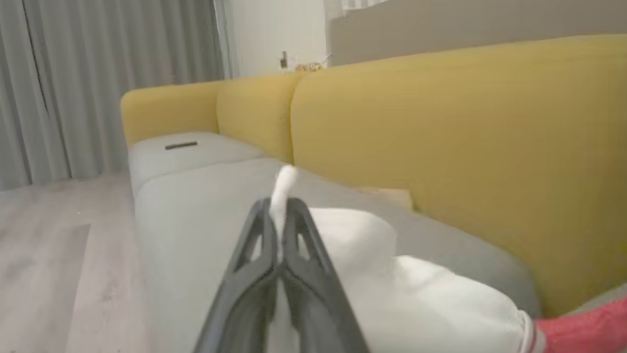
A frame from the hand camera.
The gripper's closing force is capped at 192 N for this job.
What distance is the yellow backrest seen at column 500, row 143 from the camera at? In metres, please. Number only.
0.72
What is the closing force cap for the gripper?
The closing force cap is 192 N.
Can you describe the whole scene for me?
A gripper is holding a piece of white cloth in front of a long sofa with grey seats and a yellow back. Something pinkish red is at the lower right, and a small dark object lies on the far end of the seat. Grey curtains hang in the background above a pale wood-look floor.
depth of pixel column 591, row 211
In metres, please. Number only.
0.61
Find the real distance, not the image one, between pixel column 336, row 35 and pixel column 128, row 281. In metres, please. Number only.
1.32
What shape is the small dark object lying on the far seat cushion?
It is a thin, elongated bar shape.
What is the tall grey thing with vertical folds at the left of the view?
It is a curtain.
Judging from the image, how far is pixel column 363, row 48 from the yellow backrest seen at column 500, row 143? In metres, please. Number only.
0.98
